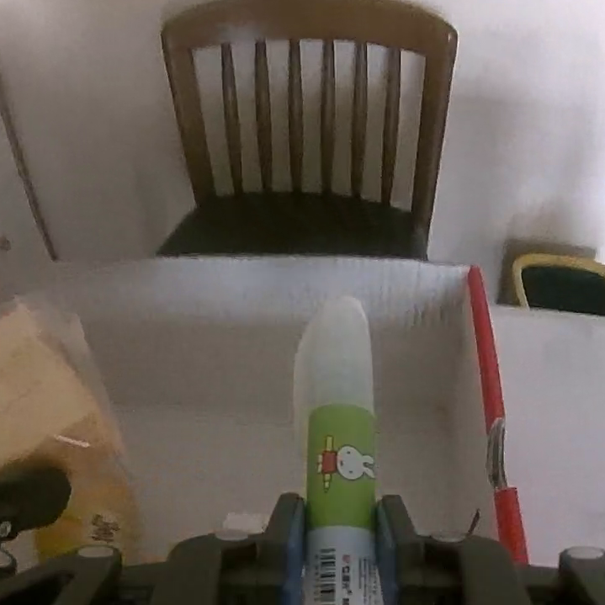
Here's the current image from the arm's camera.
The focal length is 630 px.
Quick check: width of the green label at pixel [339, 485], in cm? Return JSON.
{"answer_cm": 1.6}
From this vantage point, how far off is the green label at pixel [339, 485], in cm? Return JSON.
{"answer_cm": 13.9}
